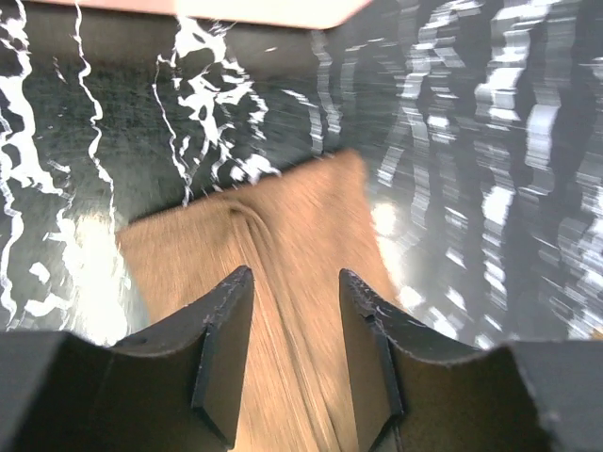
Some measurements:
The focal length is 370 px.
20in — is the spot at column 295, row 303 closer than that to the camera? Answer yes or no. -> yes
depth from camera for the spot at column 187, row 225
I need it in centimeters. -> Roughly 23.0cm from the viewpoint.
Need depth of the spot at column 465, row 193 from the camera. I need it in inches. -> Estimated at 10.9in.
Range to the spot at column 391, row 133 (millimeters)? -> Roughly 254mm from the viewpoint.
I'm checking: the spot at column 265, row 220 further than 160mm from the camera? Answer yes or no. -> yes
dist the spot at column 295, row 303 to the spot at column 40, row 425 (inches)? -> Around 8.9in, point to point.
